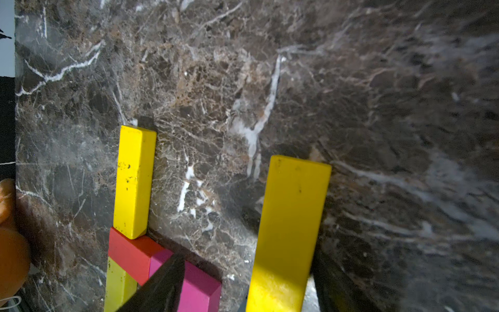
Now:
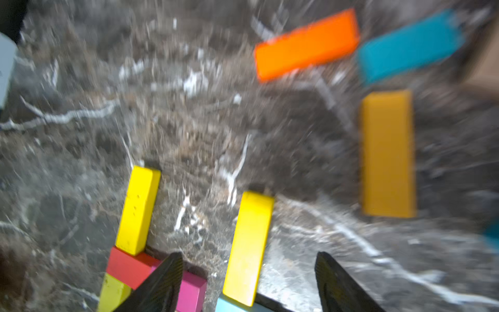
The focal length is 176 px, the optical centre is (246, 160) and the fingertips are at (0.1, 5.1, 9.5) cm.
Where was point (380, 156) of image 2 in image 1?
out of view
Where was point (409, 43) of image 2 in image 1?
out of view
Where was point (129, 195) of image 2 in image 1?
[120, 165]
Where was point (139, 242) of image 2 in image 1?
[137, 225]
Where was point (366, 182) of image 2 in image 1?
out of view
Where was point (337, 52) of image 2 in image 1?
out of view
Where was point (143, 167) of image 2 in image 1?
[135, 128]
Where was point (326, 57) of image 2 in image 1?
out of view
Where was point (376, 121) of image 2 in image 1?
out of view
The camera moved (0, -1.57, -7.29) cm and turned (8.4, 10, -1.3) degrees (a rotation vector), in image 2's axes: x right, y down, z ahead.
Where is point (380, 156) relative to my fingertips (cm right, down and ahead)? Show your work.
In image 1: out of view, so can't triangulate
Depth by eye: about 13.9 cm
Right of the camera = (x - centre x) * depth / focal length = (380 - 246) * 13.9 / 176 = 10.6 cm
Down from the camera = (y - centre y) * depth / focal length = (156 - 160) * 13.9 / 176 = -0.3 cm
From the fingertips = (right, down, depth) - fingertips = (10.6, -0.3, 13.9) - (0.1, 5.1, 9.5) = (10.5, -5.4, 4.4) cm
Between the fingers? no
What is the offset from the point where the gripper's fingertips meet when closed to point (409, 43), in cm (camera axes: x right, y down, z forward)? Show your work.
In image 1: out of view, so can't triangulate
Depth by eye: about 13.9 cm
Right of the camera: about 13.0 cm
Down from the camera: about -8.7 cm
From the fingertips = (right, down, depth) - fingertips = (13.0, -8.7, 13.9) - (0.1, 5.1, 9.5) = (12.9, -13.8, 4.4) cm
Between the fingers? no
